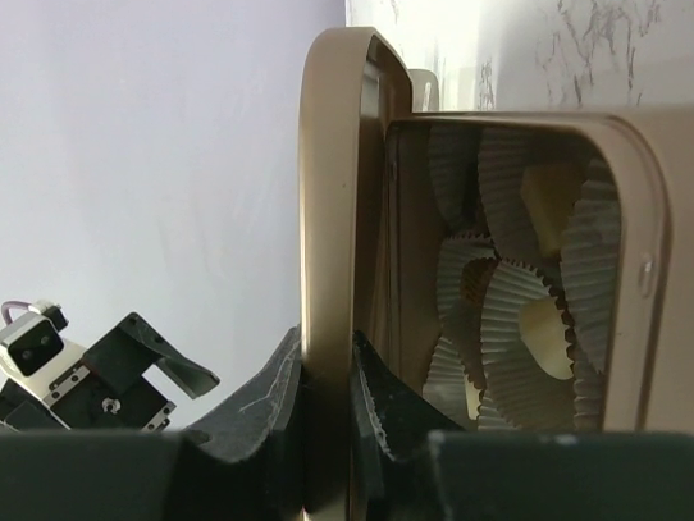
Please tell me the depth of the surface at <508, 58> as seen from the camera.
24.5 cm
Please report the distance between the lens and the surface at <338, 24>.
70.5 cm
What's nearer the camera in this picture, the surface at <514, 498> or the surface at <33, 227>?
the surface at <514, 498>
